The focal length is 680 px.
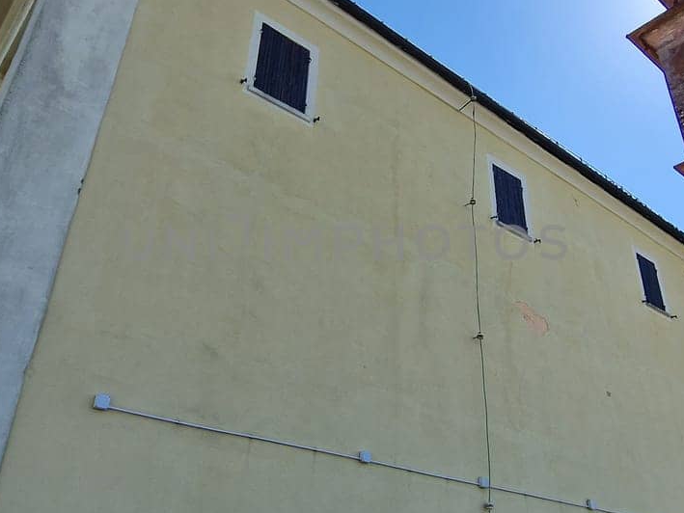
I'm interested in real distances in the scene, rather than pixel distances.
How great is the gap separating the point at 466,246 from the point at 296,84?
220 cm

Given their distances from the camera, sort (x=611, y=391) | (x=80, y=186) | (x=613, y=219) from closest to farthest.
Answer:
1. (x=80, y=186)
2. (x=611, y=391)
3. (x=613, y=219)

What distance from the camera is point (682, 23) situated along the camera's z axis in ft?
44.0

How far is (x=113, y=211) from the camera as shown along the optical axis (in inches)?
164

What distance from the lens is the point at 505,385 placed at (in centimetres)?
604

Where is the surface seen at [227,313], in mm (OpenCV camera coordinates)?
(-745, 358, 4407)

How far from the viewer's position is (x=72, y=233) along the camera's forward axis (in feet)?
12.9

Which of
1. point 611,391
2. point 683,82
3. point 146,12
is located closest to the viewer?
point 146,12

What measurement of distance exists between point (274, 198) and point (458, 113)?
315 centimetres

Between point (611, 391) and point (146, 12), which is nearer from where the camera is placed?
point (146, 12)

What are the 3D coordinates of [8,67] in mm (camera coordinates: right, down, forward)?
(-2956, -1685, 5958)

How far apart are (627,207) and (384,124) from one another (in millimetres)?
4701

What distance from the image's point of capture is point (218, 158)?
4846 mm

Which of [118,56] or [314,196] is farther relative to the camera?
[314,196]

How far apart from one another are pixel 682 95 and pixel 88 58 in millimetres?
12041

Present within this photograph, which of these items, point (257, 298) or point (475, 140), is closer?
point (257, 298)

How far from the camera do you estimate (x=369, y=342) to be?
5140 millimetres

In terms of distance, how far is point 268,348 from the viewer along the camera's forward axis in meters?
4.52

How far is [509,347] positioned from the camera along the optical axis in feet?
20.7

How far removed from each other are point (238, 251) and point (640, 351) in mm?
5559

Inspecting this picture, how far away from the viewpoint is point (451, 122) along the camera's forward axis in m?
7.21

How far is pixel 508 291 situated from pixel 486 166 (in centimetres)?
151

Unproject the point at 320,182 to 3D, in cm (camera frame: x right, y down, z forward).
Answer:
(-18, -61, 548)
